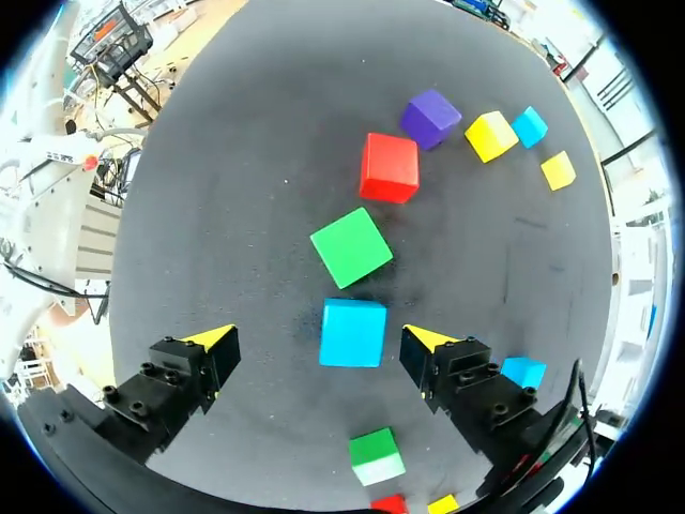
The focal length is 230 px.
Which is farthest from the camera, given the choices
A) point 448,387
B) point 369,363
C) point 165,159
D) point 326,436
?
point 165,159

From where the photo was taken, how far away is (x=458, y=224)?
0.448 feet

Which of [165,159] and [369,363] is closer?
[369,363]

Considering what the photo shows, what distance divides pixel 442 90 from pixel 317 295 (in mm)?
211

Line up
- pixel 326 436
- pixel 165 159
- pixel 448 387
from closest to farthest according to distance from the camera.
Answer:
1. pixel 448 387
2. pixel 326 436
3. pixel 165 159

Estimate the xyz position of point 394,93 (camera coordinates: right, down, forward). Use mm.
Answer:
(57, -130, 151)

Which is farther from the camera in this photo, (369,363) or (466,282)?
(466,282)

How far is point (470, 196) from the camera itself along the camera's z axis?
0.139m

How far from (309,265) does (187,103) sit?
198 millimetres

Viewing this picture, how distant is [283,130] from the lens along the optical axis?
0.147 m

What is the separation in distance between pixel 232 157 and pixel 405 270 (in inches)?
5.55

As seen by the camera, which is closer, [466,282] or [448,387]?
[448,387]

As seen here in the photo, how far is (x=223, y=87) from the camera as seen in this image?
156mm

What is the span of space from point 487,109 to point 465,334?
0.692 ft

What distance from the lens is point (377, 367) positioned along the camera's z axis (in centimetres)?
12.5

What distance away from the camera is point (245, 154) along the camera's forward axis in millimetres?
145

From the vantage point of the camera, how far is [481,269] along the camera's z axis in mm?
132

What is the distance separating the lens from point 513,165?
0.469ft

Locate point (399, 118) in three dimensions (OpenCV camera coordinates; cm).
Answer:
(5.6, -10.1, 14.7)

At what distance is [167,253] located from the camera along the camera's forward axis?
0.137m

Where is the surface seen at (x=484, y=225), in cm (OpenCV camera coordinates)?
(11.5, -1.7, 13.6)

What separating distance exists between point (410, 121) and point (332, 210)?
0.086 metres

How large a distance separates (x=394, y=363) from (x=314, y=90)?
21.0cm
